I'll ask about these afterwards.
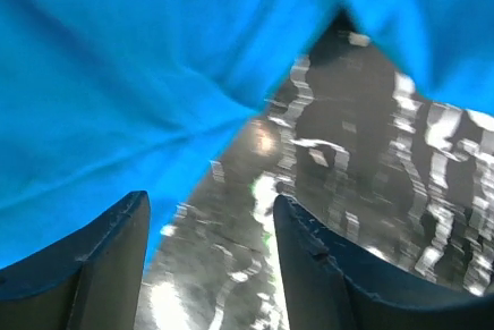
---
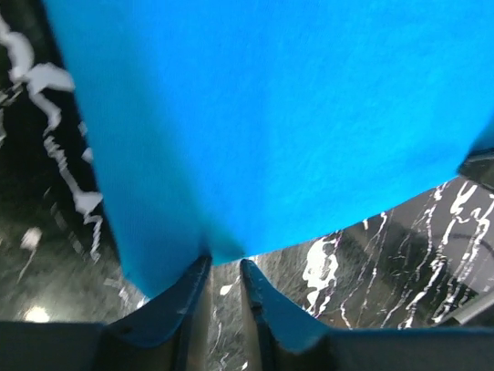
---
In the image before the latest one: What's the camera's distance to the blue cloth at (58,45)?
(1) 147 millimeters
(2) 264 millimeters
(1) 147 millimeters

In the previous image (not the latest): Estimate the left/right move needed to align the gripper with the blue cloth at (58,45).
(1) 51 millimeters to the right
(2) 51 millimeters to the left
(2) 51 millimeters to the left

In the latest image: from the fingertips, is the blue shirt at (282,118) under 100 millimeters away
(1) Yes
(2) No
(1) Yes

